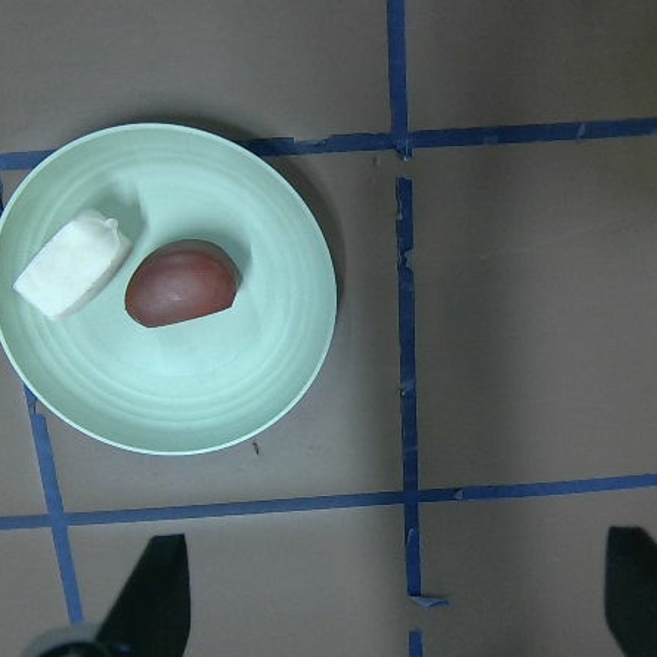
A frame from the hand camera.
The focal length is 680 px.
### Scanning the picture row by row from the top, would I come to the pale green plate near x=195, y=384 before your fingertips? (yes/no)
Yes.

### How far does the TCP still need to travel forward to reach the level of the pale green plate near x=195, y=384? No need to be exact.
0.28 m ahead.

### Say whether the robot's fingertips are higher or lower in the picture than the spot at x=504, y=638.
In the picture, the robot's fingertips appear higher than the spot at x=504, y=638.

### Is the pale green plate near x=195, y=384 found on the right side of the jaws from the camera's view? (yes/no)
No.

